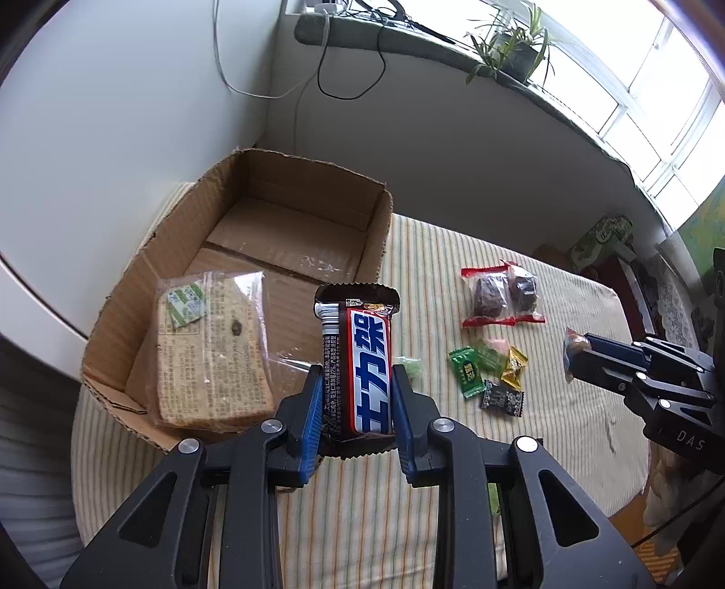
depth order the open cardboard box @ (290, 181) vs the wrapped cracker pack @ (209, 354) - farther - The open cardboard box.
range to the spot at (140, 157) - 0.19 metres.
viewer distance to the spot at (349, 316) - 0.12 metres.
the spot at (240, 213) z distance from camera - 0.26 metres.
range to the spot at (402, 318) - 0.26 metres.
